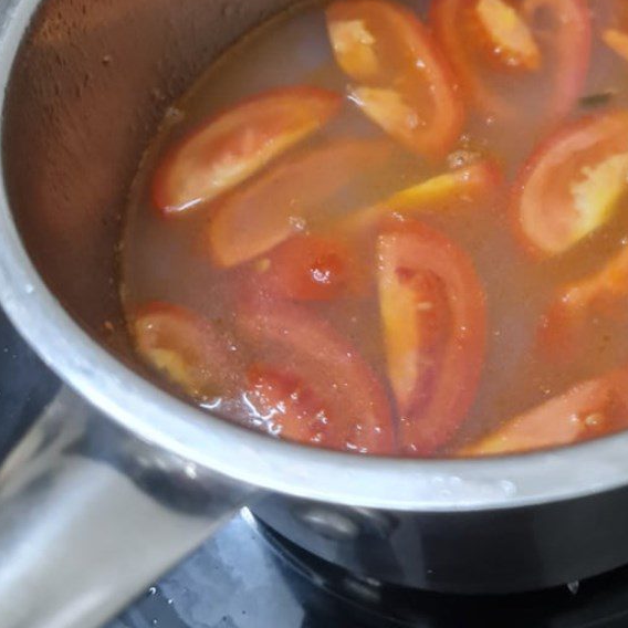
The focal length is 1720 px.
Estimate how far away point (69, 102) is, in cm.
37.7
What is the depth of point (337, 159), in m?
0.408
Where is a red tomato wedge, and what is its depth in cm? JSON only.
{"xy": [430, 331], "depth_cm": 37.2}
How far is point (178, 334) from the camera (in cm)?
37.8
